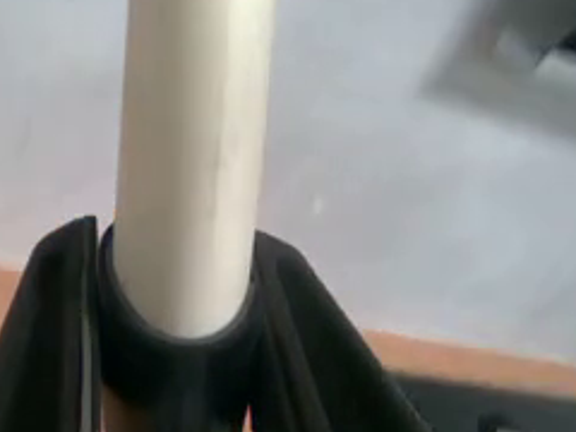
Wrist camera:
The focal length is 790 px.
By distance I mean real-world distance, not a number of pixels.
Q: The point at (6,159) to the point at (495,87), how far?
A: 45.2 centimeters.
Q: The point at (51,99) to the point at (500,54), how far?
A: 40.4 centimeters.
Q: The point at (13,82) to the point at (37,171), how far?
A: 9.8 centimeters.
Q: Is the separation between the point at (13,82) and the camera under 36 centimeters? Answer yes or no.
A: No.
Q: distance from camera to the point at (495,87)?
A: 77.6 centimeters.
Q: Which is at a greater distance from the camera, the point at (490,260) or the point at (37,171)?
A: The point at (490,260).
